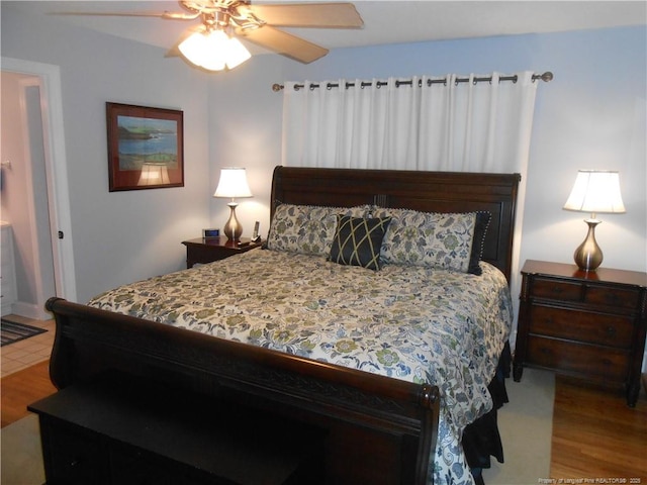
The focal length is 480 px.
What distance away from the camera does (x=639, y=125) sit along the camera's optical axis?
10.4ft

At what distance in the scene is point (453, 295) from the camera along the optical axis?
2559mm

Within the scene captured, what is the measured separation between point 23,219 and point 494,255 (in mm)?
3974

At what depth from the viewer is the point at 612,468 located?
2.37 m

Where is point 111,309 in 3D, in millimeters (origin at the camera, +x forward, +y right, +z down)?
(2293, -1002, 318)

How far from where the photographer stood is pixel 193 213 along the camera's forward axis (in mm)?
4672

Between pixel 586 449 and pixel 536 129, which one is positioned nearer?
pixel 586 449

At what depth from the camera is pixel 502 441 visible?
258cm

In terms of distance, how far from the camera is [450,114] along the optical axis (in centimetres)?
359

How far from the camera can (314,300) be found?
2.40m

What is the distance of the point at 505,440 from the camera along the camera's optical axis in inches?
102

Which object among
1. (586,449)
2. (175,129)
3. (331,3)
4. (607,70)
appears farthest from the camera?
(175,129)

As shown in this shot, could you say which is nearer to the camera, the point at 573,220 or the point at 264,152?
the point at 573,220

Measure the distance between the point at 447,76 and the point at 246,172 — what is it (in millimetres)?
1979

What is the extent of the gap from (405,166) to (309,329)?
7.19ft

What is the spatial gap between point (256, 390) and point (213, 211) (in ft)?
10.6

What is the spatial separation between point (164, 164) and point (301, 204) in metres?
1.30

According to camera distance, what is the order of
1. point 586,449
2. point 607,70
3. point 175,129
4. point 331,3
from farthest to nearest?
point 175,129, point 607,70, point 586,449, point 331,3

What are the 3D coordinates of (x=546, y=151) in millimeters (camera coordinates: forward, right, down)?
(3449, 1587, -651)

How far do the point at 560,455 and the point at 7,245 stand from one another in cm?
460

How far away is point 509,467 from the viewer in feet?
7.76

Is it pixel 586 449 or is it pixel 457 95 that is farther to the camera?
pixel 457 95

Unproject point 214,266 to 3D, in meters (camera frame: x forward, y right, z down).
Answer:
(3.13, -0.70, 0.15)
